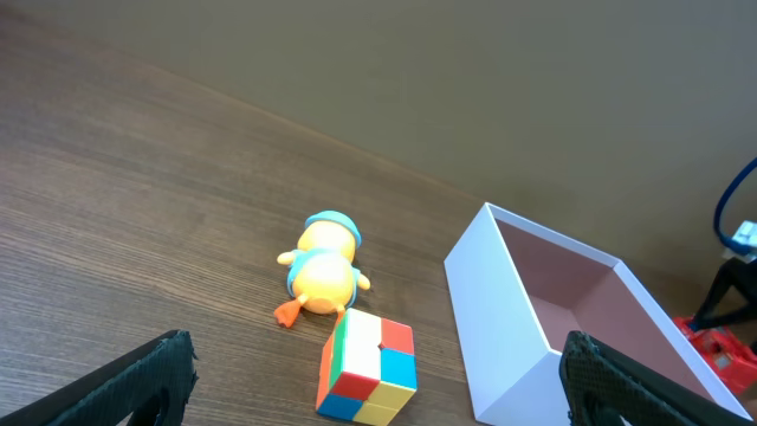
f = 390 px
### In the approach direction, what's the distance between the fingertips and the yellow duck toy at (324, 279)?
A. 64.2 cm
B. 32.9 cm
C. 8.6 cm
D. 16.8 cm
D.

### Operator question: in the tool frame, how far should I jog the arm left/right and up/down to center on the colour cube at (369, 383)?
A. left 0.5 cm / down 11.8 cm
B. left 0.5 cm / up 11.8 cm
A.

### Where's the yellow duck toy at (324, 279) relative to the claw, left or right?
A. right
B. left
B.

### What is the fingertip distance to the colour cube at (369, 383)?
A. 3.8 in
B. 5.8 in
B.

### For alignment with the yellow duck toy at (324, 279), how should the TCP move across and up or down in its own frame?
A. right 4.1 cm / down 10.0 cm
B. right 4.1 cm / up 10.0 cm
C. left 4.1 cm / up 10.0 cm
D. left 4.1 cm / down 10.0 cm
D.

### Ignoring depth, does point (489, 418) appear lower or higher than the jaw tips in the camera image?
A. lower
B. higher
A.

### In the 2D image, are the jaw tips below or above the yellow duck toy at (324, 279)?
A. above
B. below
B.

